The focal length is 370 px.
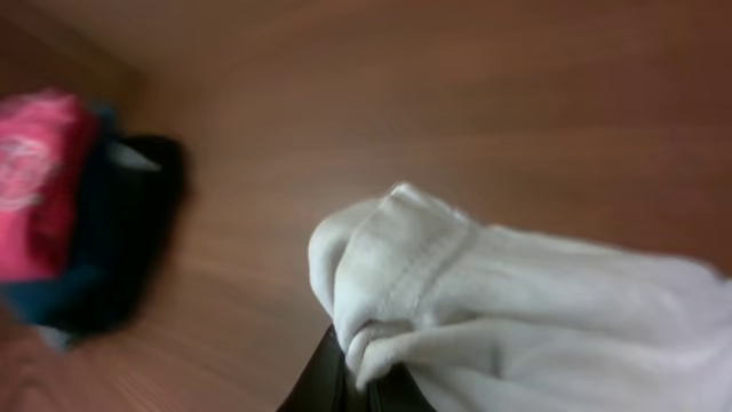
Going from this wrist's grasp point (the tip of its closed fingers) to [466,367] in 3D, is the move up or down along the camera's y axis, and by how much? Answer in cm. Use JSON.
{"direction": "down", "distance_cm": 5.6}

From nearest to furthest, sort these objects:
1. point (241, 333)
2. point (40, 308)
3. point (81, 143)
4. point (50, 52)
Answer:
point (241, 333)
point (40, 308)
point (81, 143)
point (50, 52)

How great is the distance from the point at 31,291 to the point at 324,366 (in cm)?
48.9

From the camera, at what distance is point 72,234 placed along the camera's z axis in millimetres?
404

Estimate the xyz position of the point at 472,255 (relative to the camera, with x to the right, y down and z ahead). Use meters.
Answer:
(0.068, 0.031, 0.228)

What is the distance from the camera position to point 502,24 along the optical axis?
0.28 meters

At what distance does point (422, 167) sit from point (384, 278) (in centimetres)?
8.4

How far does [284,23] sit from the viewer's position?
0.45 meters

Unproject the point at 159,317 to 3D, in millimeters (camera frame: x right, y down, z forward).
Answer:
(-214, 119, 388)

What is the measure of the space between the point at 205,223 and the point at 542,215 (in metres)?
0.33

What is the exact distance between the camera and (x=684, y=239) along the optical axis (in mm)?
176

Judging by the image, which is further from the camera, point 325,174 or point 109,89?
point 109,89

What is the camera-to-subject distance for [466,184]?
0.815ft

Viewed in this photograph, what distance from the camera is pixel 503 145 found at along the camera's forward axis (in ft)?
0.80

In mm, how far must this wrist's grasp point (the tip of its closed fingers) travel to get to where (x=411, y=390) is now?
35

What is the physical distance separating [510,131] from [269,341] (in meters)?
0.24

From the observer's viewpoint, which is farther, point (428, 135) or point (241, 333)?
point (241, 333)

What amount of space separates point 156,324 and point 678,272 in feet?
1.42

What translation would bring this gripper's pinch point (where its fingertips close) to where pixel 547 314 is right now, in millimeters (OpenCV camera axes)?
(97, 23, 99)

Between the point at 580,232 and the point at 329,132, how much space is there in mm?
219

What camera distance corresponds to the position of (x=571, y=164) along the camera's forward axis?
0.22 metres

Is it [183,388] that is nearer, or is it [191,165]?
[183,388]

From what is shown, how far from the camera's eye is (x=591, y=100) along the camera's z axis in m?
0.22

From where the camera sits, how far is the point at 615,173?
202 mm

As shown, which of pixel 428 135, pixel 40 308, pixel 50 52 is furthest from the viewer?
pixel 50 52

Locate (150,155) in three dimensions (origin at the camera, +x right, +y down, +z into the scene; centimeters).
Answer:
(-27.0, -6.3, 46.9)

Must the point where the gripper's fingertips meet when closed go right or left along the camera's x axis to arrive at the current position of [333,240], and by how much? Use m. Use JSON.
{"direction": "left", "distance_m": 0.023}
